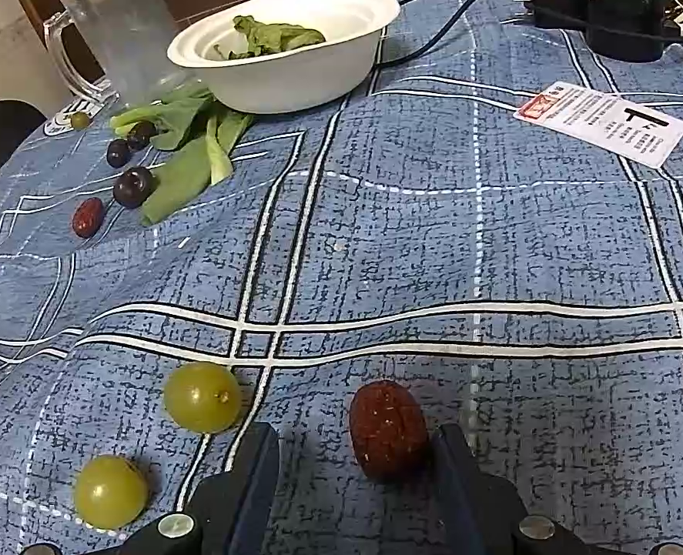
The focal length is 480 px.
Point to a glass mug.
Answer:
[124, 21]

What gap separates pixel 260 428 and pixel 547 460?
0.076m

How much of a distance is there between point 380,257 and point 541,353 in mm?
73

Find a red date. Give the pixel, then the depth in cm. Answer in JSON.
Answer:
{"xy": [89, 218], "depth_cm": 27.1}

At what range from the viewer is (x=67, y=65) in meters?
0.363

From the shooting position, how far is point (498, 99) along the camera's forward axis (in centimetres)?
23.9

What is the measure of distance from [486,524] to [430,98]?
23.7 cm

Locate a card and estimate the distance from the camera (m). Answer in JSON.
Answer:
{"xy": [601, 122], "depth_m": 0.205}

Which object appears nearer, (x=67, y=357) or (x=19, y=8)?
(x=67, y=357)

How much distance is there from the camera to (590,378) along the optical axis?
0.401 ft

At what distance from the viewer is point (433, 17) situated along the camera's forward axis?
0.353 meters

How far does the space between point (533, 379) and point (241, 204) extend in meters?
0.158

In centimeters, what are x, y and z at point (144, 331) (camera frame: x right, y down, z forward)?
(-7.5, 2.0, 16.8)

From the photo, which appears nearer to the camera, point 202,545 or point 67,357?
point 202,545

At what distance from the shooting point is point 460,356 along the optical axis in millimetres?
141

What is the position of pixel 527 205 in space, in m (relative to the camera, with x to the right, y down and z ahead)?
(0.074, -0.030, 0.178)

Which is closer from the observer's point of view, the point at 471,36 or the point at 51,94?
the point at 471,36

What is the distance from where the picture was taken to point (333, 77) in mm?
261

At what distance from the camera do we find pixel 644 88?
21.8 cm

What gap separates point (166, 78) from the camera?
14.52 inches
